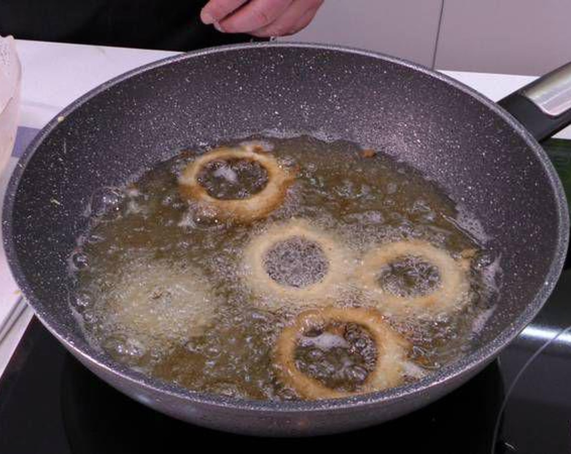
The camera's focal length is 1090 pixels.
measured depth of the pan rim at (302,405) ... 494 millimetres
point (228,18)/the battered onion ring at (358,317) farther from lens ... Point (228,18)
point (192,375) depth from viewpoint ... 582 millimetres
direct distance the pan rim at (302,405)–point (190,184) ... 245 millimetres
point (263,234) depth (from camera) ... 666 millimetres
